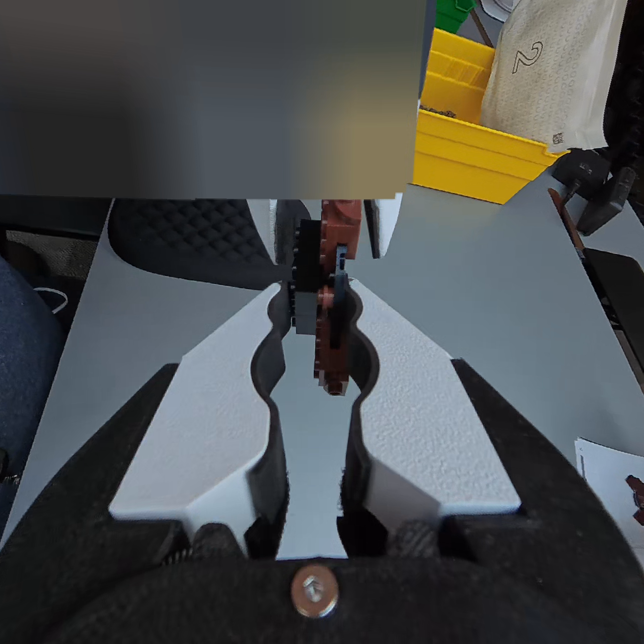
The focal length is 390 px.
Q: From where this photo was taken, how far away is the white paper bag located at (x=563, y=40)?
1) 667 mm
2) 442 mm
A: 2) 442 mm
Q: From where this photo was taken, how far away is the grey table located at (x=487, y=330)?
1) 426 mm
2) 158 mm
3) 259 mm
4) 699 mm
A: 1) 426 mm
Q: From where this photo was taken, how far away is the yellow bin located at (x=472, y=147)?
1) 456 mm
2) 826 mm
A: 1) 456 mm
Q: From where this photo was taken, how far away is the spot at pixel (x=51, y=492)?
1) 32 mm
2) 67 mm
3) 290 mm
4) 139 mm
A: 2) 67 mm
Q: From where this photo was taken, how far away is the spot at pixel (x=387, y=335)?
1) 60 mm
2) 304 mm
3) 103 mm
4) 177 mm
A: 3) 103 mm
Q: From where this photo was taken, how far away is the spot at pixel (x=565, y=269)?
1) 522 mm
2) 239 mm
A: 1) 522 mm
